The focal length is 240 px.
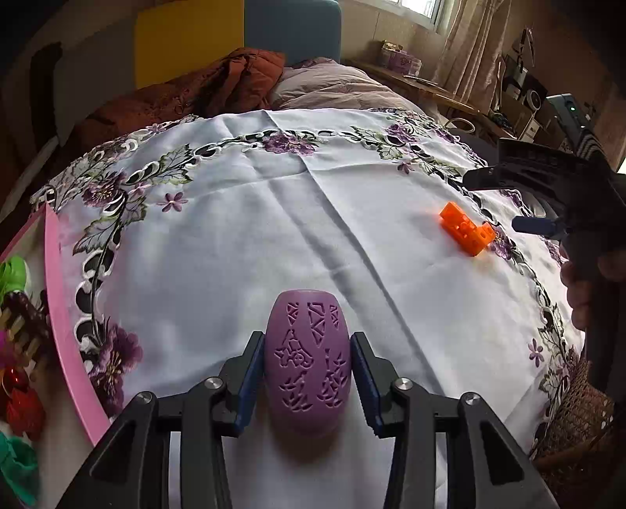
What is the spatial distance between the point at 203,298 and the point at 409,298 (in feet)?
0.466

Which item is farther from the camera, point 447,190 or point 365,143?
point 365,143

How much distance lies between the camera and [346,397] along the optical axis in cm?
9.6

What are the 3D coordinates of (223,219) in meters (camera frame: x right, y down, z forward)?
(-0.067, -0.043, 0.180)

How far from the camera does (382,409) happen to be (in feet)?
0.217

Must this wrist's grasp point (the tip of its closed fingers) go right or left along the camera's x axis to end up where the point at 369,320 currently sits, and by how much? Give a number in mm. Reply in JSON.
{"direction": "right", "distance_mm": 40}

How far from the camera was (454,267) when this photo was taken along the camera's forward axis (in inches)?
7.43

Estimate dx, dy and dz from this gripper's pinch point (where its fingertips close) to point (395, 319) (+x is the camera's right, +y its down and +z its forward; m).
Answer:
(0.059, -0.004, 0.021)

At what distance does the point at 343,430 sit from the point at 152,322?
0.427 feet

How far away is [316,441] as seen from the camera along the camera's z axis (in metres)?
0.105

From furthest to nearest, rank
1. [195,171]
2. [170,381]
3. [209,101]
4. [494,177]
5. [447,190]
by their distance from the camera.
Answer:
[209,101], [447,190], [195,171], [494,177], [170,381]

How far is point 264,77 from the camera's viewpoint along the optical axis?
0.437 m

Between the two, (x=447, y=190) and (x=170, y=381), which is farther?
(x=447, y=190)

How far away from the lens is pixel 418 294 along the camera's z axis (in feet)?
0.548

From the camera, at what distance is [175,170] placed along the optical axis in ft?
0.673

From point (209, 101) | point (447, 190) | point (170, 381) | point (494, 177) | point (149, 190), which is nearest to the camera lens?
point (170, 381)

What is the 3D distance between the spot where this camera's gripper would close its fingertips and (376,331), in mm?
47

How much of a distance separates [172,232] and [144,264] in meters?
0.034

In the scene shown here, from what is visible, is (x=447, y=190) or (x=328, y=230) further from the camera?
(x=447, y=190)

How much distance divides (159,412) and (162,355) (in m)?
0.067

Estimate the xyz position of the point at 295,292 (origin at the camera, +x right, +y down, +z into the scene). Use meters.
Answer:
(-0.006, 0.009, 0.118)

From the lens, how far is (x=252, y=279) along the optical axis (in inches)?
6.12

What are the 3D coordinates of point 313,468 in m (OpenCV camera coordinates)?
(0.003, 0.102, 0.096)

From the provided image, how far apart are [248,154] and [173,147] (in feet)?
0.344

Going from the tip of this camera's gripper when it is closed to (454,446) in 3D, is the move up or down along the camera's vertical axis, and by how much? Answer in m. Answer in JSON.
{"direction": "down", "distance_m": 0.021}

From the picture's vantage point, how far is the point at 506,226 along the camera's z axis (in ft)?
0.819

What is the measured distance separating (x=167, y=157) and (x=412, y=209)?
279 millimetres
